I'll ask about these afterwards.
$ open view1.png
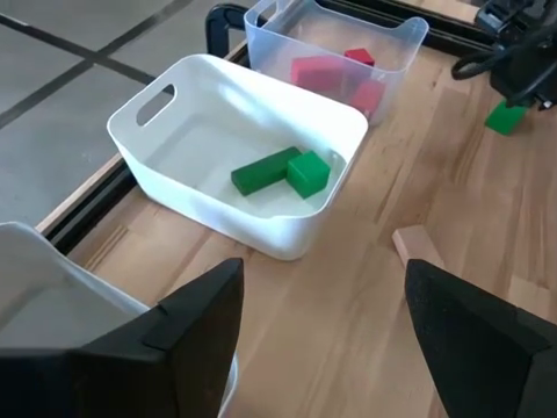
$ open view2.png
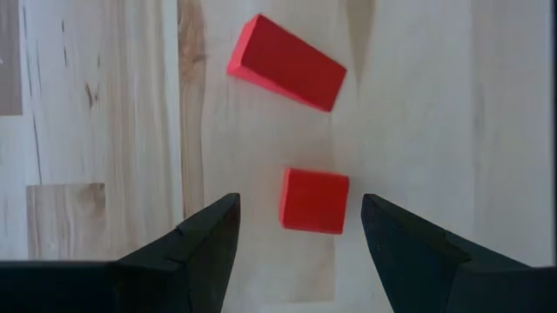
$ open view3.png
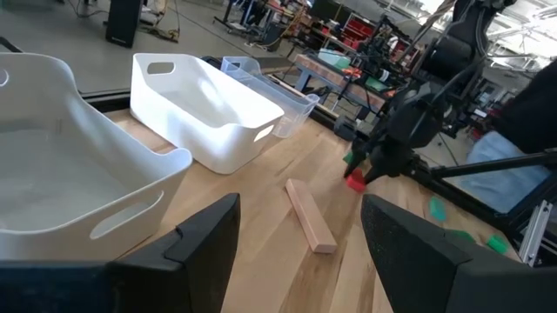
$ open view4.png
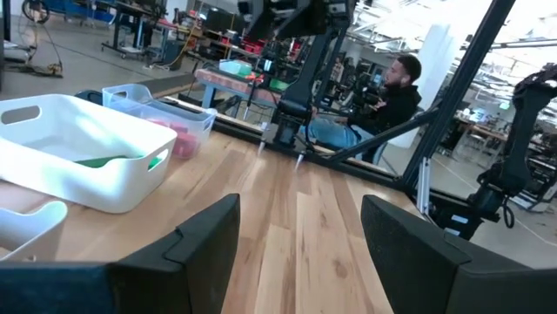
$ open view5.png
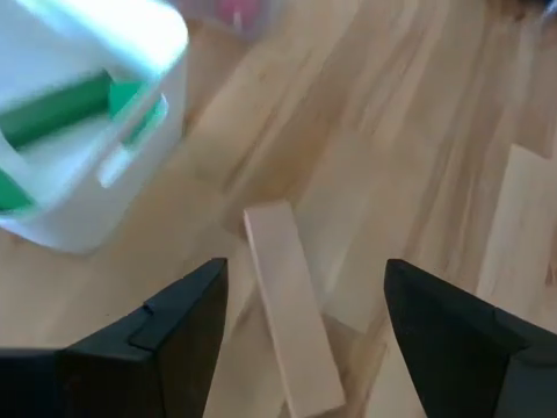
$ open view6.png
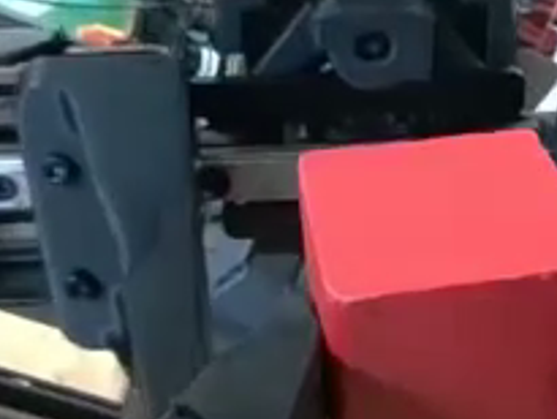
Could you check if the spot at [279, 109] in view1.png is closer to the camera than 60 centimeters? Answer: yes
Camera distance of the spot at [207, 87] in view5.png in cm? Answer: I'd estimate 28.3 centimeters.
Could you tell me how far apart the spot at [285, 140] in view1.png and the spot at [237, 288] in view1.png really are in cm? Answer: Just about 32.5 centimeters.
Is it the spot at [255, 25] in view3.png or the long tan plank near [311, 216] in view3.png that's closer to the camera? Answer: The long tan plank near [311, 216] in view3.png is nearer the lens.
